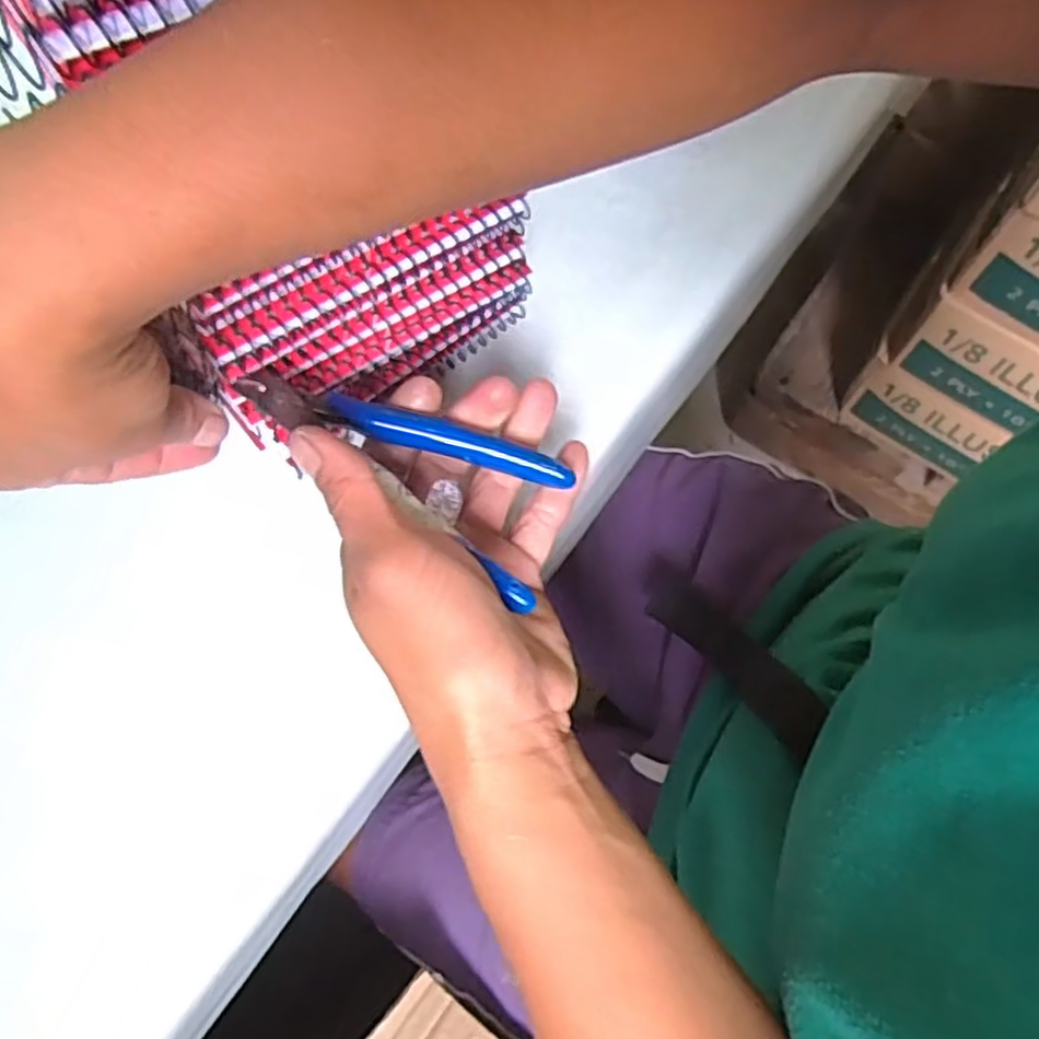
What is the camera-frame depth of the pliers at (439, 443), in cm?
25.8
